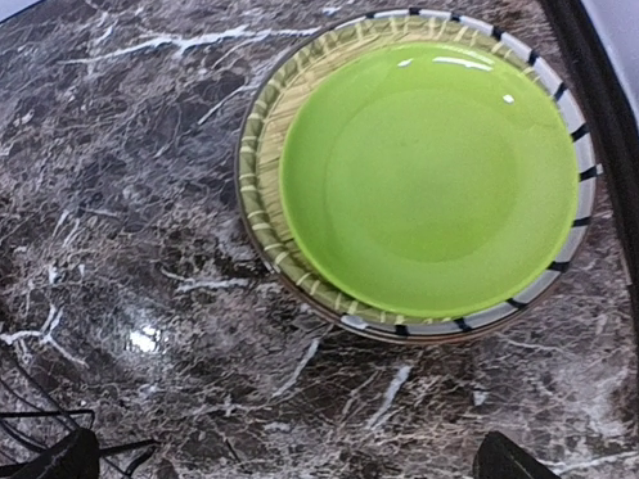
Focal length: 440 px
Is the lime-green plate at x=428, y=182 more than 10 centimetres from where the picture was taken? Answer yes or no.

yes

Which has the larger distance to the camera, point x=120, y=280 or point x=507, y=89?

point x=120, y=280

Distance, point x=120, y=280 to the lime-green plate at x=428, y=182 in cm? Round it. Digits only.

21

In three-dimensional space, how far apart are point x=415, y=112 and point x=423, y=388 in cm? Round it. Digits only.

15

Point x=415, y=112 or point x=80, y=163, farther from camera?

point x=80, y=163

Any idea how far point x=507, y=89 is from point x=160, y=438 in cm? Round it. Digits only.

29

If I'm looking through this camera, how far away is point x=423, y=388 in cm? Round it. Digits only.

23

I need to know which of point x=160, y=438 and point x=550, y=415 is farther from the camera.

point x=160, y=438

